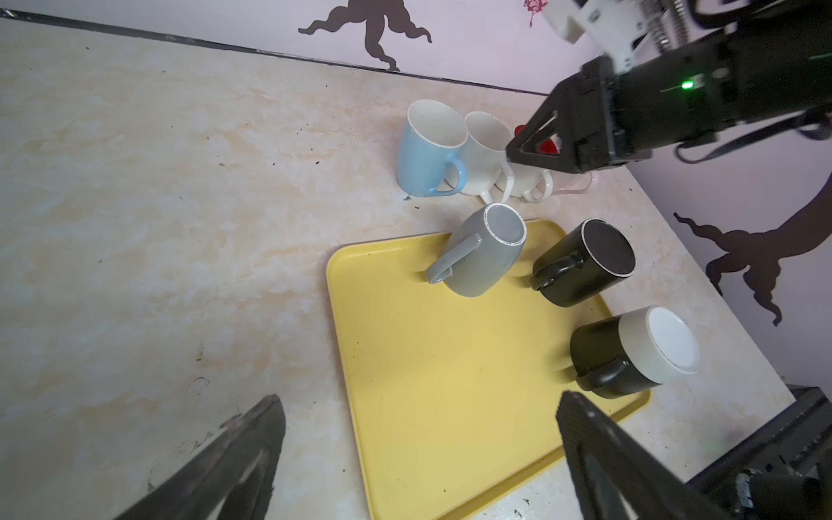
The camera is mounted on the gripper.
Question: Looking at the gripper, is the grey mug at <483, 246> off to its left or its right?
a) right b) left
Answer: a

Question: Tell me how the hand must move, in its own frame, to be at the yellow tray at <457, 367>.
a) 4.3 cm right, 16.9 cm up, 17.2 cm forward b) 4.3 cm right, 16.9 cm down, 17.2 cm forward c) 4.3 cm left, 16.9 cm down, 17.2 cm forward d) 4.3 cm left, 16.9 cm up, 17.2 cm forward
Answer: b

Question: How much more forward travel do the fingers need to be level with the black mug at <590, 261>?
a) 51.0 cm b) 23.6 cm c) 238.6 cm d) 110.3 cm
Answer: b

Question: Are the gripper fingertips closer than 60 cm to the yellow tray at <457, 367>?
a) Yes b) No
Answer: a

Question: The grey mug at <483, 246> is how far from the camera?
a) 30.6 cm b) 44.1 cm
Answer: a

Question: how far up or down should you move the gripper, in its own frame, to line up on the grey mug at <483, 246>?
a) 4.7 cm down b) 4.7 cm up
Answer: a

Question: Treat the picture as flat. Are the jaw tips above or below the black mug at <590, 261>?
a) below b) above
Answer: a

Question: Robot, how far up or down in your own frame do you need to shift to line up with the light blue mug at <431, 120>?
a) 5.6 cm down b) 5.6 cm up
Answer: b

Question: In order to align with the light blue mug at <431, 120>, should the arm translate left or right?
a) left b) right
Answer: b

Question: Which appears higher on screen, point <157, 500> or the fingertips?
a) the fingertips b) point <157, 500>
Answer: a

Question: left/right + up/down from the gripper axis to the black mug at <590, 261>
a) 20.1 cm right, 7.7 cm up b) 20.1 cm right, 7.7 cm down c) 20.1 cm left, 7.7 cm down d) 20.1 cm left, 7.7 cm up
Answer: b

